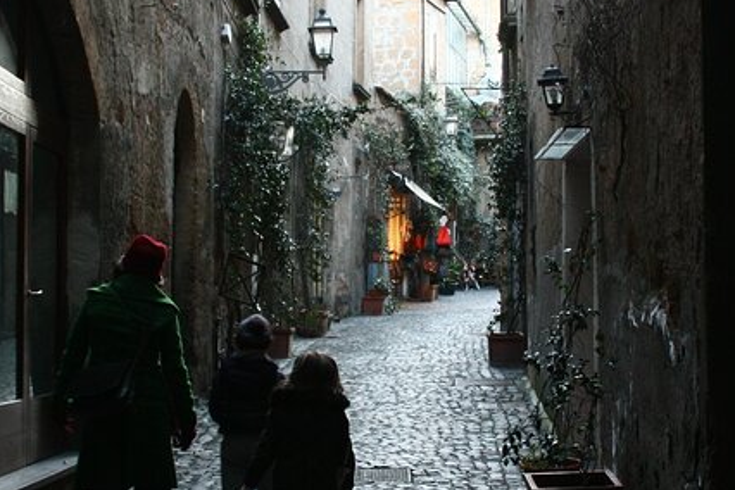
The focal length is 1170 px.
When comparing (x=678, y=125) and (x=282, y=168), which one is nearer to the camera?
(x=678, y=125)

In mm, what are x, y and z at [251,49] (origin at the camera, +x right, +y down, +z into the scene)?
(-1258, -2118, 12761)

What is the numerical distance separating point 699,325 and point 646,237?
111 centimetres

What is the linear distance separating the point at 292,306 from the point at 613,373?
33.1 ft

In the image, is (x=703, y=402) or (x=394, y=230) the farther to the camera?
(x=394, y=230)

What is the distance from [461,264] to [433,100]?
5.36 meters

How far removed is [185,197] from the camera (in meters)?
10.3

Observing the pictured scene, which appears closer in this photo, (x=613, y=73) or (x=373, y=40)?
(x=613, y=73)

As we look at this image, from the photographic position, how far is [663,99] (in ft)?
14.7

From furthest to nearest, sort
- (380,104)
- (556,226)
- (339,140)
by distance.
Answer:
(380,104), (339,140), (556,226)

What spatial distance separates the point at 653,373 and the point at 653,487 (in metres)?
0.47

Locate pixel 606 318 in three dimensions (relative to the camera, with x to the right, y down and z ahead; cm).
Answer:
(126, 39, 613)

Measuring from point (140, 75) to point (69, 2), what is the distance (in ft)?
5.48

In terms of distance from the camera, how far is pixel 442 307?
81.7 ft

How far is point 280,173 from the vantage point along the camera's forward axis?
41.3 ft

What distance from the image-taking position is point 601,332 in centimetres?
623

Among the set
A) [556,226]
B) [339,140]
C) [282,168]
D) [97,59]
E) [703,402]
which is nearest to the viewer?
[703,402]

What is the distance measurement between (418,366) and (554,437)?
695 cm

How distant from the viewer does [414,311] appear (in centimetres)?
2341

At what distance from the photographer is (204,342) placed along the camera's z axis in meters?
10.4

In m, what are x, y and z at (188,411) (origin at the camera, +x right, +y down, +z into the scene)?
(-0.77, 0.71, 5.03)

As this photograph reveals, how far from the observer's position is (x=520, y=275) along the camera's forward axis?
549 inches

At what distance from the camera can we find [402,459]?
25.9 ft
